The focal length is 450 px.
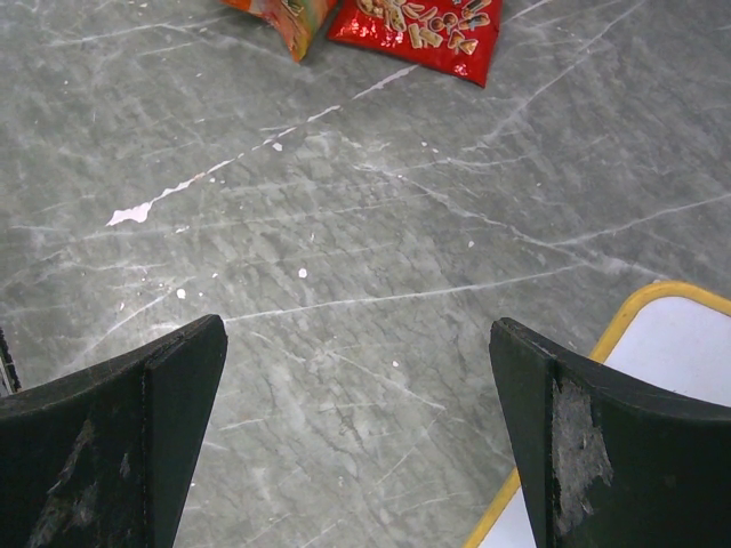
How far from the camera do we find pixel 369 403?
12.55 inches

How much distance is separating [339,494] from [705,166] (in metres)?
0.38

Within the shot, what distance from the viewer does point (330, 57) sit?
1.300 feet

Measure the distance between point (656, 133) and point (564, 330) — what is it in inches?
7.36

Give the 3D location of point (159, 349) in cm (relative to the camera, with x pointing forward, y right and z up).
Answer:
(10.7, -5.1, -1.9)

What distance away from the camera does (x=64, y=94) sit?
1.302ft

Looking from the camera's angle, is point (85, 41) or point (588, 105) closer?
point (588, 105)

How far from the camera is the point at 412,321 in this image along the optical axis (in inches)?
13.11

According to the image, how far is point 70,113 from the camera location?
39.1 cm

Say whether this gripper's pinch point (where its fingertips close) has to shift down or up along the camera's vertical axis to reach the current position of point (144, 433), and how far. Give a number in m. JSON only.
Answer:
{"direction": "down", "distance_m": 0.018}

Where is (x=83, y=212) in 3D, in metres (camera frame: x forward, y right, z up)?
(0.366, -0.239, 0.048)

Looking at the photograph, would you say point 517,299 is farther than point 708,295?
Yes

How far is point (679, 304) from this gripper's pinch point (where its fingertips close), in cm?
14.2

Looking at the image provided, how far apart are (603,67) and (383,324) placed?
293mm

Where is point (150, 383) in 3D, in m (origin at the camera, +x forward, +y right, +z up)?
(0.096, -0.048, -0.024)

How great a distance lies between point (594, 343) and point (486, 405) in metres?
0.09

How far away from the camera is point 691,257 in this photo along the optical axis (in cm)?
33.8

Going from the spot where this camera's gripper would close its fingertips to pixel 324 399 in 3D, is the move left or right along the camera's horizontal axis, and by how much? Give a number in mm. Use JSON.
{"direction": "left", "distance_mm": 32}

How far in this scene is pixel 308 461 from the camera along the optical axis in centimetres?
31.0

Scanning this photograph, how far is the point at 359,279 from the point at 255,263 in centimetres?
8.2

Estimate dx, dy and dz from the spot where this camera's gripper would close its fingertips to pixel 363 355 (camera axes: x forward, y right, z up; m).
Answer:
(0.178, -0.004, -0.045)

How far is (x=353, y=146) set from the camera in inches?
14.65

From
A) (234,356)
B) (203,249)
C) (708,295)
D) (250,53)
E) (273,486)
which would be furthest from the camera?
(250,53)

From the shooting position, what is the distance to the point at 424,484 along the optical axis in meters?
0.30

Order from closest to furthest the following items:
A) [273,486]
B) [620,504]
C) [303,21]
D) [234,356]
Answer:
1. [620,504]
2. [273,486]
3. [234,356]
4. [303,21]

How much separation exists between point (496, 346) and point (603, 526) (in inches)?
2.62

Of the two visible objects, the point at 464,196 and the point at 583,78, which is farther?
the point at 583,78
